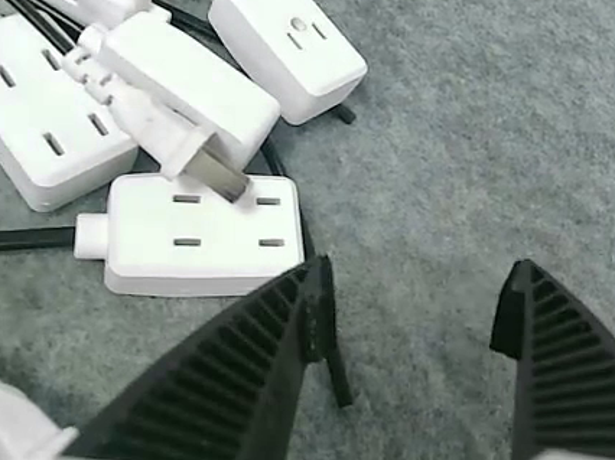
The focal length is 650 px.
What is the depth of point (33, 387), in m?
0.149
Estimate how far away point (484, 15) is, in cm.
27.5
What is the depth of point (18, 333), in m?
0.152
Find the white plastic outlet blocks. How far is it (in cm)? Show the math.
Pixel: (188, 230)
Edges: (75, 235), (302, 235)
Size in the image = 302 - 75 = 227 px
Actual size ≈ 5.5 cm
Depth = focal length * actual size / size in the image = 650 * 5.5 / 227 = 15.7 cm
